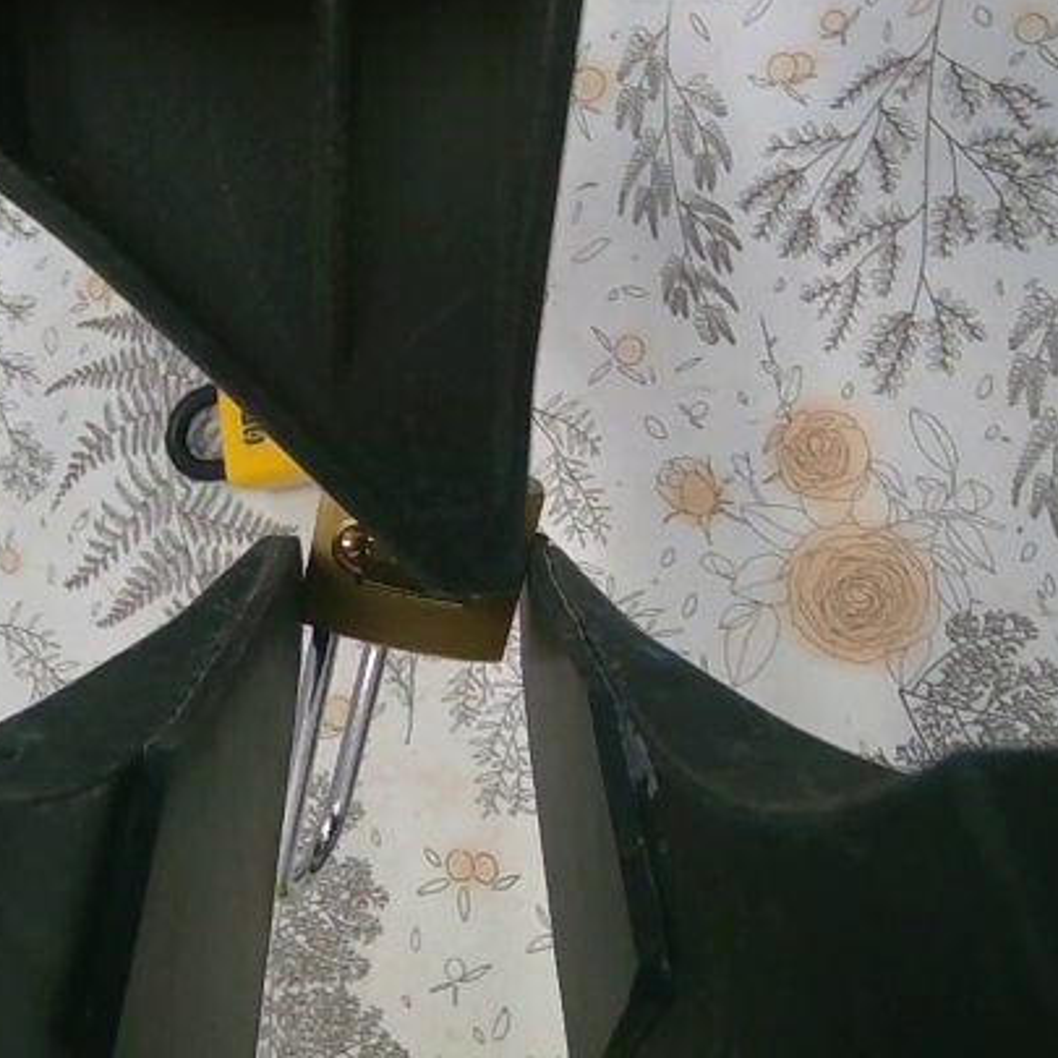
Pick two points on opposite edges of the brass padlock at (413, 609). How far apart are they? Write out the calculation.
Physical size ~ 3.1 cm
Opposite edges: (312, 556), (503, 658)
Size in the image = sqrt((503 - 312)**2 + (658 - 556)**2) = 217 px
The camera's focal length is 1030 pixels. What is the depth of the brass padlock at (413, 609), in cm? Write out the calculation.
Distance = focal length * physical size / size in the image = 1030 * 3.1 / 217 = 14.7 cm
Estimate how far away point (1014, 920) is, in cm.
3.2
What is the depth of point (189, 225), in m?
0.109
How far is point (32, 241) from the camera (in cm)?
38.8
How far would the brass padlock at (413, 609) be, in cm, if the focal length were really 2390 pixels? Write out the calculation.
Distance = focal length * physical size / size in the image = 2390 * 3.1 / 217 = 34.1 cm
